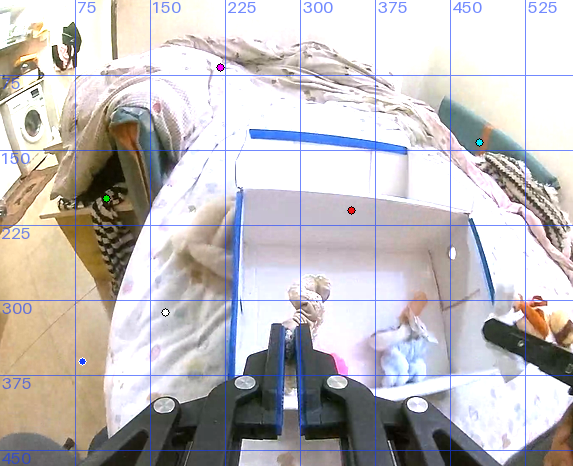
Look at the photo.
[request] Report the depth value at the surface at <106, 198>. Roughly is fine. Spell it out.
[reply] Five hundred ninety-four millimetres
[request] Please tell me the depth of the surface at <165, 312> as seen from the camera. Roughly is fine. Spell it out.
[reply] Three hundred thirty-seven millimetres
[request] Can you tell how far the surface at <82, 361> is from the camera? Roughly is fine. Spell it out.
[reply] Six hundred sixty millimetres
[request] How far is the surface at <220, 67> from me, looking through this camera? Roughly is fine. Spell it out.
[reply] Nine hundred twenty-eight millimetres
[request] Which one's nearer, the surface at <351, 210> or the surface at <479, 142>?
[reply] The surface at <351, 210>
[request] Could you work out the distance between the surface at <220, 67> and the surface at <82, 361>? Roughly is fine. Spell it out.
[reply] One thousand two hundred eighty-five millimetres
